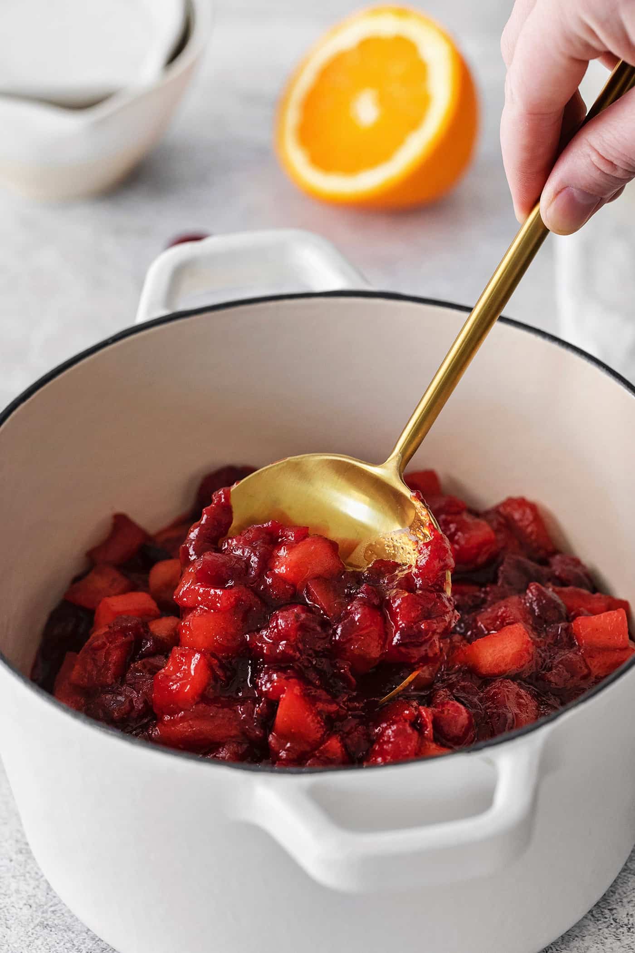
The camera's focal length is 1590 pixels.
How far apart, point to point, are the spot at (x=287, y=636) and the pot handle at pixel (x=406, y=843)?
That's roughly 0.139 m.
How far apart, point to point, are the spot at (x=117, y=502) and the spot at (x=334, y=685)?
That's roughly 0.172 m.
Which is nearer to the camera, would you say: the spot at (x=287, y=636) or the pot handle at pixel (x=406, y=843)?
That's the pot handle at pixel (x=406, y=843).
